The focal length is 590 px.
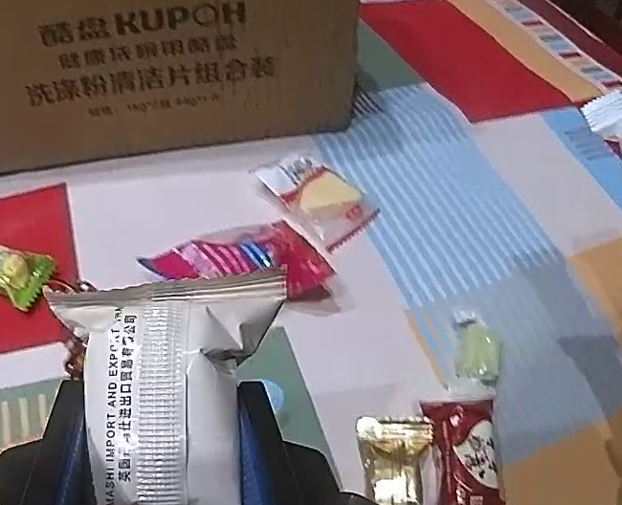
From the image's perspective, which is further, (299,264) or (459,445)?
(299,264)

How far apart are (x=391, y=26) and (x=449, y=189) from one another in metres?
0.20

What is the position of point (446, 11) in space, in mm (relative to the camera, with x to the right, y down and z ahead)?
(130, -209, 486)

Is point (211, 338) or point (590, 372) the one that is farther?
point (590, 372)

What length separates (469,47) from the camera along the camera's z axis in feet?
1.46

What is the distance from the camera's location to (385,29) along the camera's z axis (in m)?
0.45

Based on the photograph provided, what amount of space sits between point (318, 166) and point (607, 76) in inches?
11.31

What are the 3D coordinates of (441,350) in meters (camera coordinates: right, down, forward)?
(0.060, 0.043, 0.257)

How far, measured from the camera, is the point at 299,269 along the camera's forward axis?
0.835 feet

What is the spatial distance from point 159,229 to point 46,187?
76 mm

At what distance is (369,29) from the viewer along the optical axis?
45.4cm

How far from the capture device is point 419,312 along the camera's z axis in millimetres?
271

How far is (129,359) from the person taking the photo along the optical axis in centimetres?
10.2

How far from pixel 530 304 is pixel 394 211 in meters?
0.09

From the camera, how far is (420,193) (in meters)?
0.33

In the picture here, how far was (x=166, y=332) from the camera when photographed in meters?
0.10

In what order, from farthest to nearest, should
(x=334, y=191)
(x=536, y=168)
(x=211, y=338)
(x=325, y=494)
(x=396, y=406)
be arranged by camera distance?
(x=536, y=168) > (x=334, y=191) > (x=396, y=406) > (x=211, y=338) > (x=325, y=494)

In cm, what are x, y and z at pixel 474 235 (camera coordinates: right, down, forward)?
(8.8, -0.9, 30.6)

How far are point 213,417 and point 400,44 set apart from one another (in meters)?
0.40

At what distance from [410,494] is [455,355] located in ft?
0.24

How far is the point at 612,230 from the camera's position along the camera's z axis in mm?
317

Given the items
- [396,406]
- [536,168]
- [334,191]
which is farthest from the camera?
[536,168]

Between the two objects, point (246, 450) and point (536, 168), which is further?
point (536, 168)
